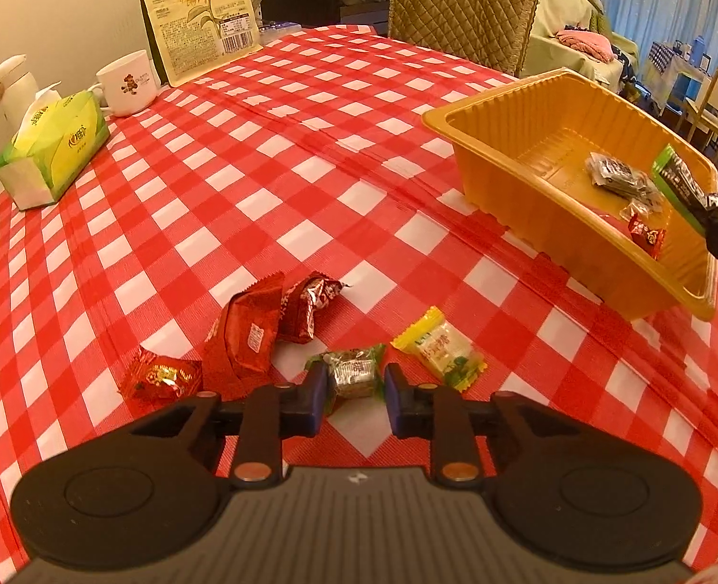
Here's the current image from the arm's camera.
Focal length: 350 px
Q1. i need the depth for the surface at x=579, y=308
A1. 19.2 cm

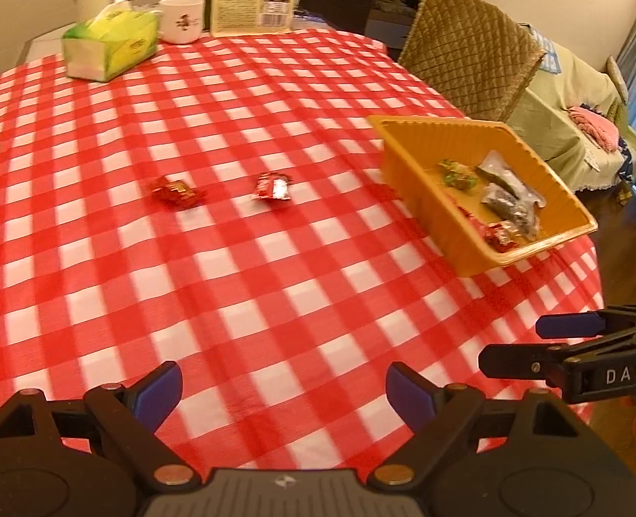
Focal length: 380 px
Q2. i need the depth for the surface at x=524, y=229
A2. 43.3 cm

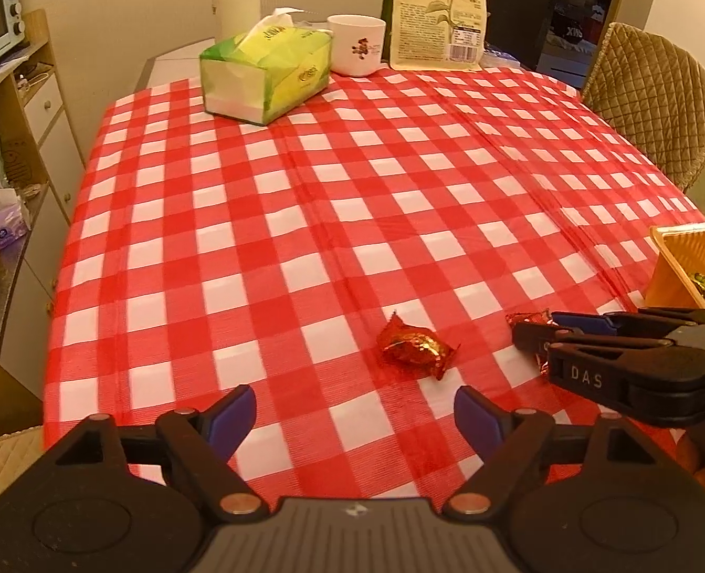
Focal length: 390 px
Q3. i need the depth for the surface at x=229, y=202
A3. 31.3 cm

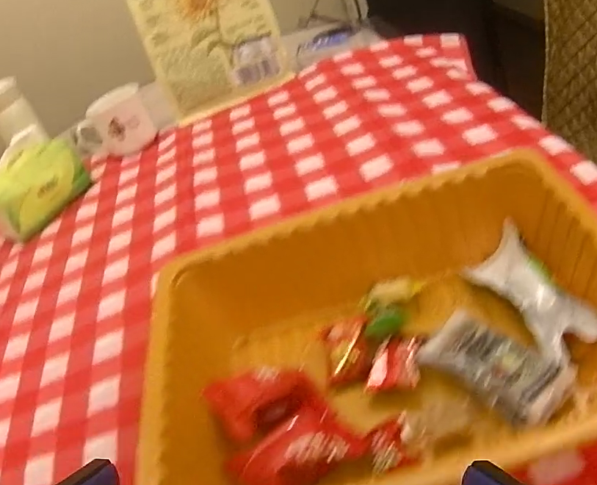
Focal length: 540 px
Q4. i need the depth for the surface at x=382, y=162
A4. 52.8 cm

